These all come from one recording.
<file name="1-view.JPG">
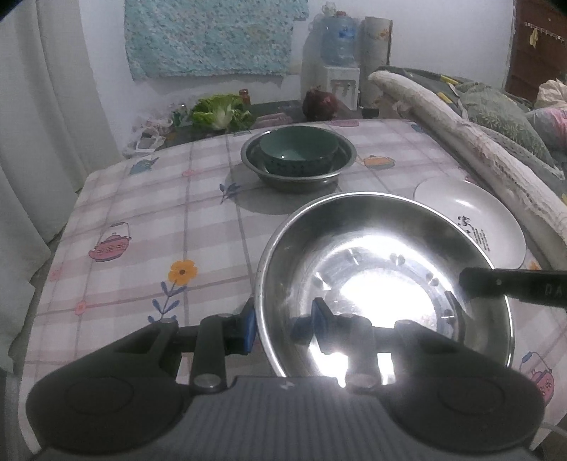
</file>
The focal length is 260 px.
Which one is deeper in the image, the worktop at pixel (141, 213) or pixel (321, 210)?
The worktop at pixel (141, 213)
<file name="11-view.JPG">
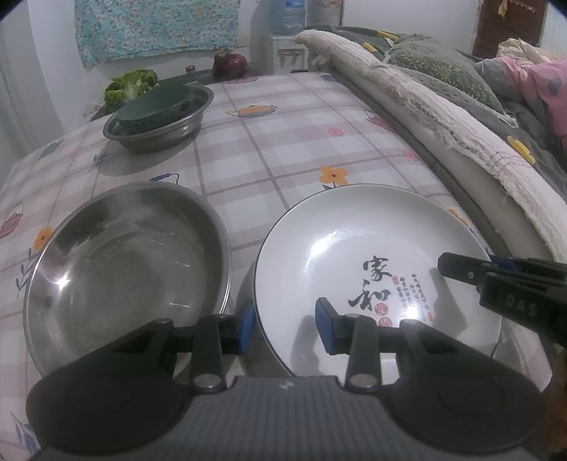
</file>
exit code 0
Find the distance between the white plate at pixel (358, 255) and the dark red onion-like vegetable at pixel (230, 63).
About 60.9 cm
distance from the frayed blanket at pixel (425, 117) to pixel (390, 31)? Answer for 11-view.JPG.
About 219.0 cm
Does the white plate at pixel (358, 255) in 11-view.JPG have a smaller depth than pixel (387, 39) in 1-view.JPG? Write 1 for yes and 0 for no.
1
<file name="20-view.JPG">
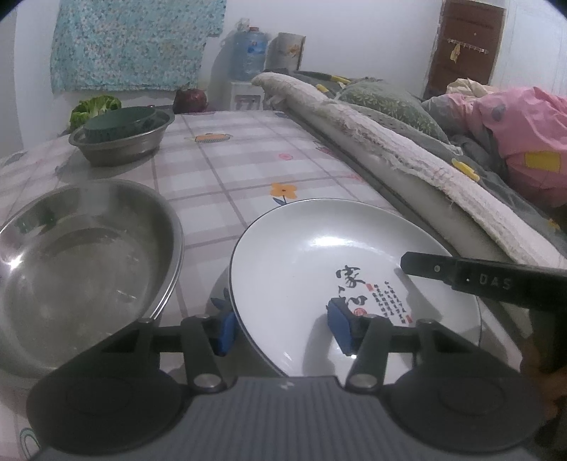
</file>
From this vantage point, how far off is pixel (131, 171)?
About 29.6 cm
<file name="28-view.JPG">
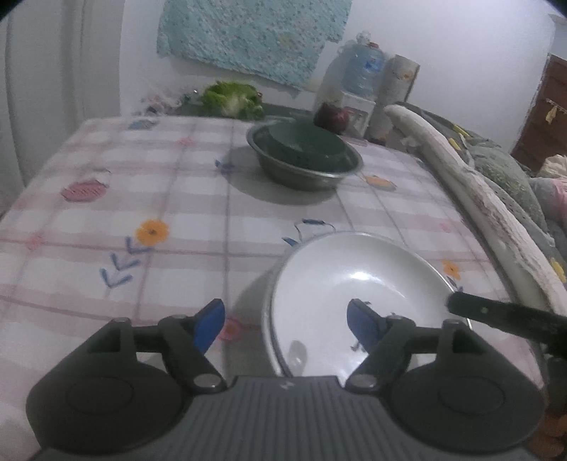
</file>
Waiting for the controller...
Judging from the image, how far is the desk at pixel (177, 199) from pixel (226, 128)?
About 23.8 cm
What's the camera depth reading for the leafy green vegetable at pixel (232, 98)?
About 60.0 cm
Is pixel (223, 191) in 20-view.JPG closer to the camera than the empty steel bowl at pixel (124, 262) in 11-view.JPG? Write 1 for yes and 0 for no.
0
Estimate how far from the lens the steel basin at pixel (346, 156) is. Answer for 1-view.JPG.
About 37.0 cm
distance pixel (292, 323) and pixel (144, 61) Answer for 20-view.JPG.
About 215.1 cm
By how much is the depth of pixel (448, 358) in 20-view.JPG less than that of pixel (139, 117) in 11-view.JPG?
21.0 cm
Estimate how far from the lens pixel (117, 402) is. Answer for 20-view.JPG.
About 4.4 cm
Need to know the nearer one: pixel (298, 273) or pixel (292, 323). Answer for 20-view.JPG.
Pixel (292, 323)
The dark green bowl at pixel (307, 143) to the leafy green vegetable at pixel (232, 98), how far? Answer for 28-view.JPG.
About 37.7 cm
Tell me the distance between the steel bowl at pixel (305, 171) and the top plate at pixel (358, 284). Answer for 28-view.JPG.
About 14.9 cm
